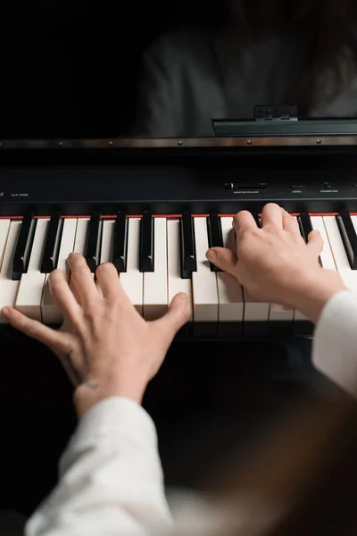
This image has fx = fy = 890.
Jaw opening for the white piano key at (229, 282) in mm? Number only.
19
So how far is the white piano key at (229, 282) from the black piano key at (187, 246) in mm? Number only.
59
